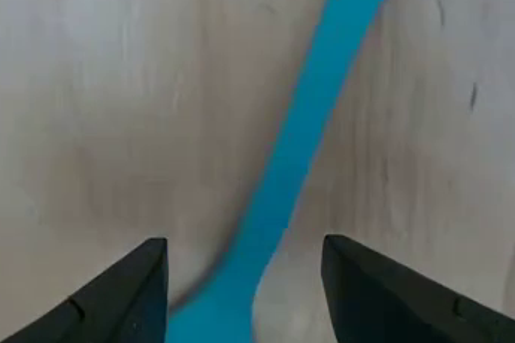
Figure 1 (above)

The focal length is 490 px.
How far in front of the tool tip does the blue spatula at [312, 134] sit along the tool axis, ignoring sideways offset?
About 7 mm, forward only.
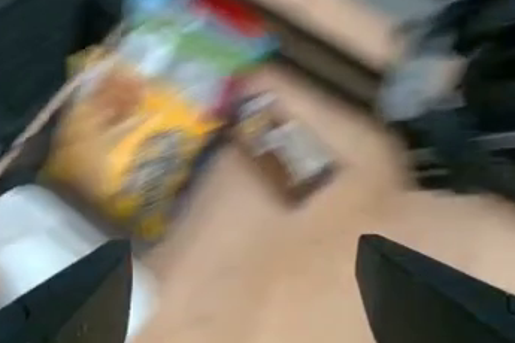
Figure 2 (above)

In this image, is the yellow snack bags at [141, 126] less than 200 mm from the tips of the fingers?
No
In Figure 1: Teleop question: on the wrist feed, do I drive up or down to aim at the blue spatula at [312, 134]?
The gripper should go up.
